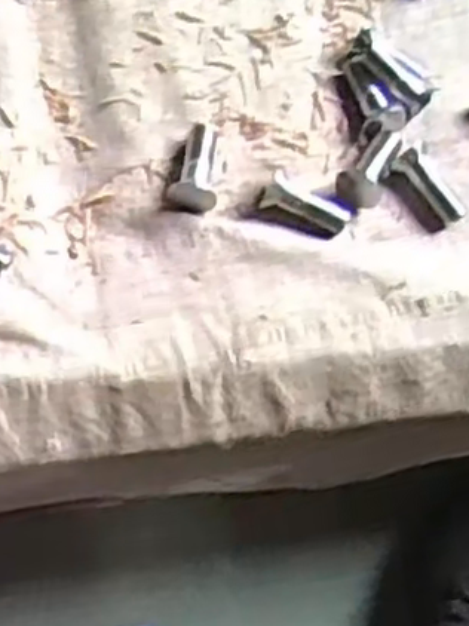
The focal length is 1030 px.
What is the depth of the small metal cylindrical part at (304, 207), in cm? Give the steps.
Opposite edges: (263, 186), (340, 233)
True span ≈ 3.6 cm
Apparent span = √((340 − 263)² + (233 − 186)²) = 90 px
Depth = focal length × true span / apparent span = 1030 × 3.6 / 90 = 41.2 cm
